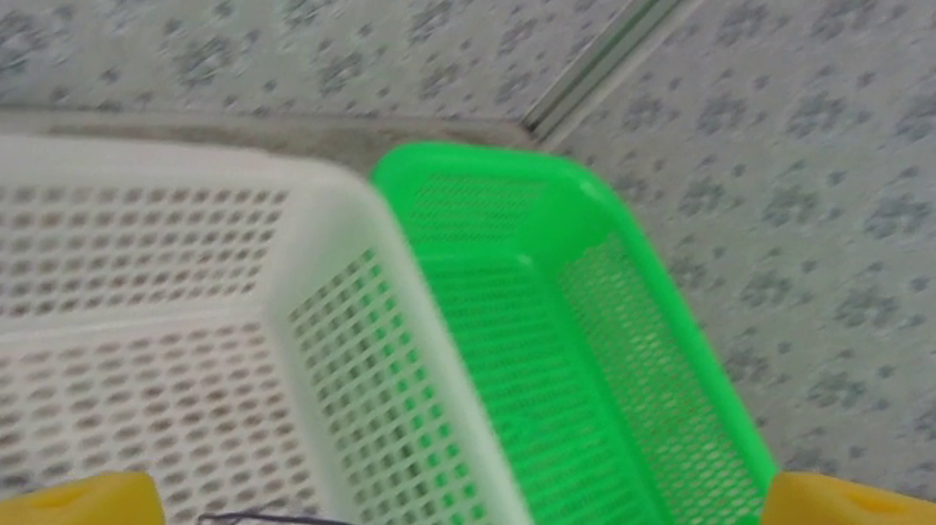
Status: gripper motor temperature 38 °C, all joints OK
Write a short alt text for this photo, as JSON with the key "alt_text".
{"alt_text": "Two perforated plastic baskets, one white and one green, side by side against a pale floral-patterned background, with yellow gripper tips at the lower corners."}
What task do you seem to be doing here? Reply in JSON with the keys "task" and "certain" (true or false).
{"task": "possibly moving items into or between two baskets", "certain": false}
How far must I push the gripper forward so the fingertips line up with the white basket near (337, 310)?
23.4 cm.
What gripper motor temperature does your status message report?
38 °C
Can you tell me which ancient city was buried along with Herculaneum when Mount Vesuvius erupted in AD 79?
Pompeii was buried along with Herculaneum in that eruption.
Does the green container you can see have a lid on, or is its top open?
Its top is open
